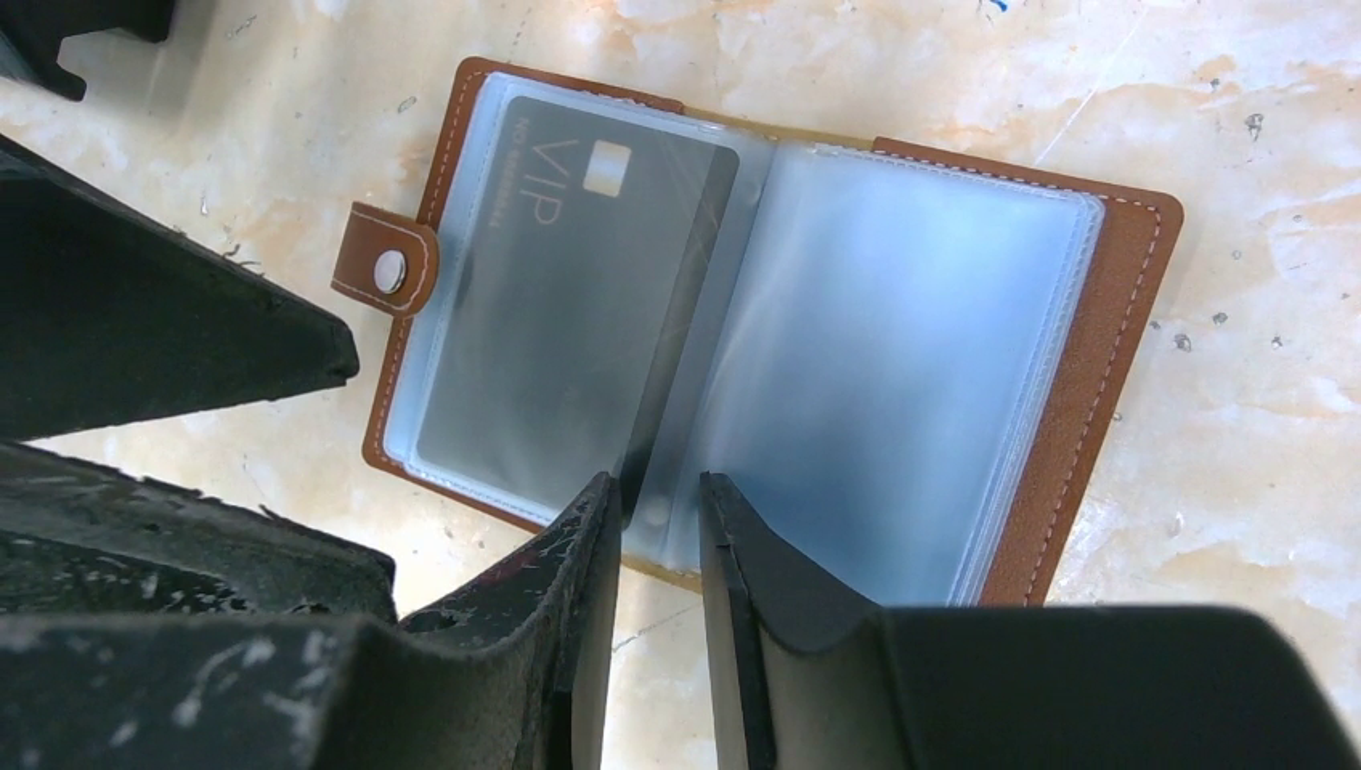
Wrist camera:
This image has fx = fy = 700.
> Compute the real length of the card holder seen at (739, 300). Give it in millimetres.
167 mm
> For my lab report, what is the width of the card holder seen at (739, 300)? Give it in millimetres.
101 mm
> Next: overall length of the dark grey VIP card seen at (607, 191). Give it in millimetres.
85 mm
